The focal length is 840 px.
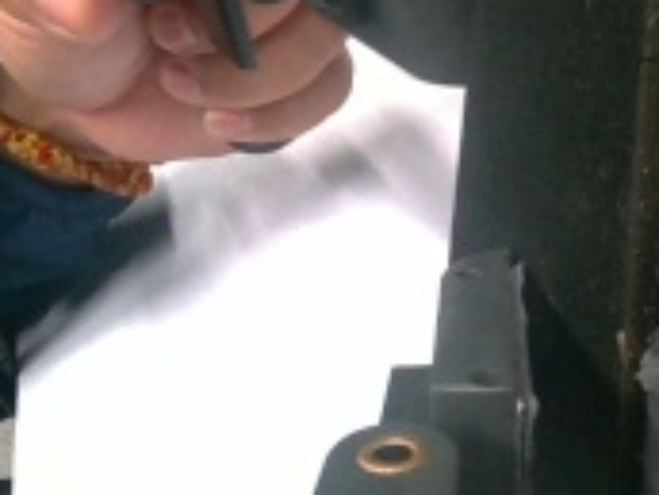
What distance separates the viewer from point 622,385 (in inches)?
3.01

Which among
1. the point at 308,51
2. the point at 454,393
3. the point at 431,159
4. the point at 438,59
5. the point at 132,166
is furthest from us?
the point at 132,166

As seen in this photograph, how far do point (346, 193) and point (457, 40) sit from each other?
135mm

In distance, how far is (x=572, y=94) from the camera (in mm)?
85

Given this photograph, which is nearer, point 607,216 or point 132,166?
point 607,216

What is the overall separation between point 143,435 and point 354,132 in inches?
4.83

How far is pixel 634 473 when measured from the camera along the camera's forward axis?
0.077 metres

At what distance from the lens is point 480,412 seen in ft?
0.237

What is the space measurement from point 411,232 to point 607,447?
0.166 metres

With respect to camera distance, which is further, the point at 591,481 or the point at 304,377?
the point at 304,377

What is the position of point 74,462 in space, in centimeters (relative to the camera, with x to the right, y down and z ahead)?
(-7.5, 6.5, 27.1)

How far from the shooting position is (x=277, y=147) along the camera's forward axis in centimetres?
25.8

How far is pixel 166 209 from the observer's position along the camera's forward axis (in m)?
0.351

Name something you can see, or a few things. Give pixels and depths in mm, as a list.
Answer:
- black prop leg [572, 289]: 85 mm

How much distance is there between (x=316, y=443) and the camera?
8.29 inches

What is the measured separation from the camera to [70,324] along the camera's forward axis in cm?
33.2

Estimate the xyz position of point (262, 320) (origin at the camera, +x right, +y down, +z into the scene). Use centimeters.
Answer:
(-1.9, 2.2, 26.0)

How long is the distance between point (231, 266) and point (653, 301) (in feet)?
0.734
